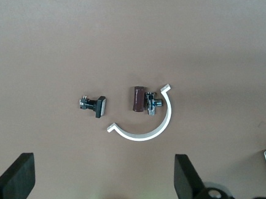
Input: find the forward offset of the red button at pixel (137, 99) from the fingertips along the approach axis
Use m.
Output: 0.427 m
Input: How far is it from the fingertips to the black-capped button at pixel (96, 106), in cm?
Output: 44.0 cm
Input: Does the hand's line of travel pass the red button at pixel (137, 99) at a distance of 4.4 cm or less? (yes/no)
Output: no
